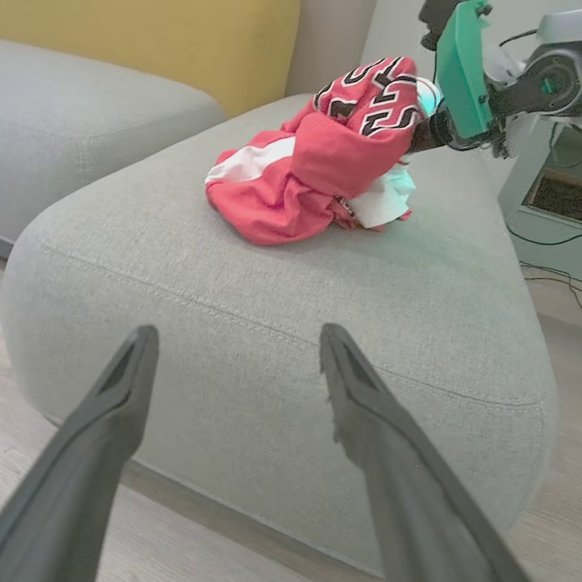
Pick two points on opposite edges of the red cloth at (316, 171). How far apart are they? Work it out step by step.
Real size ≈ 18.2 cm
Edges: (233, 226), (418, 106)
Size in pixels = sqrt((418 - 233)^2 + (226 - 106)^2) = 221 px
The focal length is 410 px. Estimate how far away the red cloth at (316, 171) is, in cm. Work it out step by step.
Depth = focal length * real size / size in pixels = 410 * 18.2 / 221 = 33.8 cm
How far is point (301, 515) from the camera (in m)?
0.39
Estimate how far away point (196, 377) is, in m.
0.35
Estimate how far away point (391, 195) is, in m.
0.40
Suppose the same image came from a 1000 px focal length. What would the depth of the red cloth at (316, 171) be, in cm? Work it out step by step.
Depth = focal length * real size / size in pixels = 1000 * 18.2 / 221 = 82.4 cm
